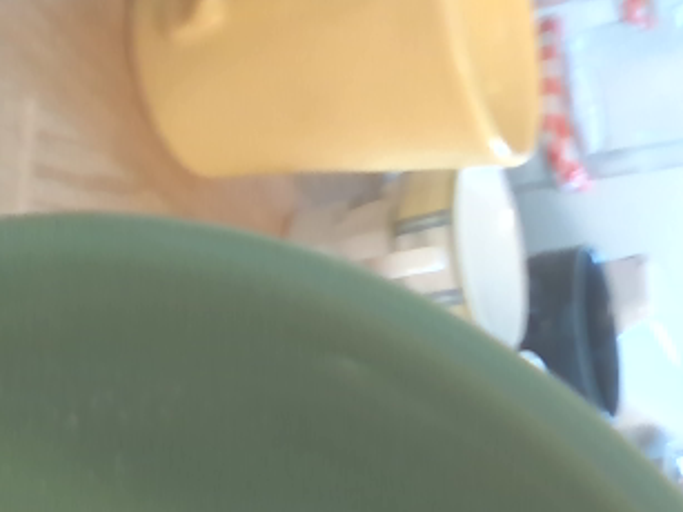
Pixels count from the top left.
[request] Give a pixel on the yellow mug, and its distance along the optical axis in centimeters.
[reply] <341, 10>, 39.4 cm
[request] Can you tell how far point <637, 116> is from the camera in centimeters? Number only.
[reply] 69.7
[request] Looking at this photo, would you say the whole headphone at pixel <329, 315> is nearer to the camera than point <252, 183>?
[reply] Not visible.
